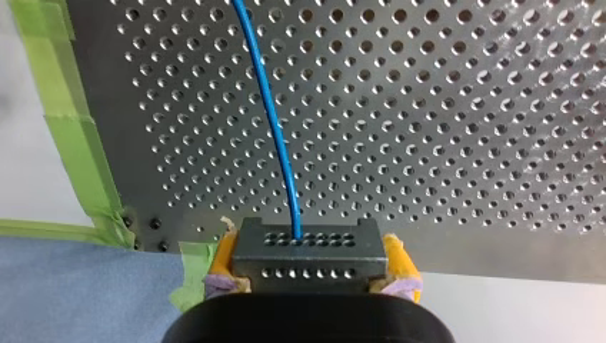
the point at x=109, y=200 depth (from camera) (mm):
408
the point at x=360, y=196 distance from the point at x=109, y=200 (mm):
236
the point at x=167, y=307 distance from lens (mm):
542
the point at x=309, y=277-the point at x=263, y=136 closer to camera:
point at x=309, y=277
